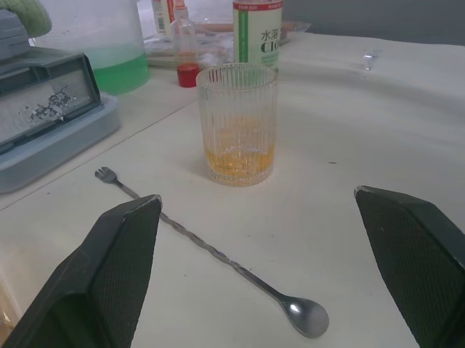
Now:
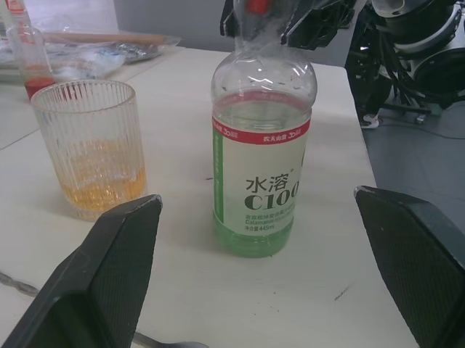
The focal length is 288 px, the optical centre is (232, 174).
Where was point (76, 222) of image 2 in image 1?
[212, 185]
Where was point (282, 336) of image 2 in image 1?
[398, 321]
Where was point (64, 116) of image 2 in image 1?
[219, 93]
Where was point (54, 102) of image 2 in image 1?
[211, 81]
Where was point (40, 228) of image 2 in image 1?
[187, 185]
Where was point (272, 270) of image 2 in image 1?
hidden
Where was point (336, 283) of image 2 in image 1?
out of view
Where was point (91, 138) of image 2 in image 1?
[238, 113]
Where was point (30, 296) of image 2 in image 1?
[181, 234]
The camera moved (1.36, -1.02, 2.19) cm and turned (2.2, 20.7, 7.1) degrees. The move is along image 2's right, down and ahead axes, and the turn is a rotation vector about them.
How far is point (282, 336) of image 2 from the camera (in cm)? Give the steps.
In image 1: (398, 321)
Lens distortion: small
Corrected for the turn = (398, 321) rotated by (-2.2, -20.7, -7.1) degrees = (296, 301)
Disparity in y = 301 − 336 = -35 px
Pixels from centre = 301 − 174 = 127 px
Depth = (focal length × move down − pixels from centre × move ahead) ÷ disparity = (288 × (-1.02) − 127 × 2.19) ÷ (-35) = (-293.76 − 278.13) ÷ (-35) = -571.89 ÷ (-35) = 16.3 cm
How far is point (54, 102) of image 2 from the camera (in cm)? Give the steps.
In image 1: (211, 81)
Lens distortion: small
Corrected for the turn = (211, 81) rotated by (-2.2, -20.7, -7.1) degrees = (87, 94)
Disparity in x = 87 − 54 = 33 px
Pixels from centre = 87 − 232 = -145 px
Depth = (focal length × move right − pixels from centre × move ahead) ÷ disparity = (288 × 1.36 − (-145) × 2.19) ÷ 33 = (391.68 − (-317.55)) ÷ 33 = 709.23 ÷ 33 = 21.5 cm
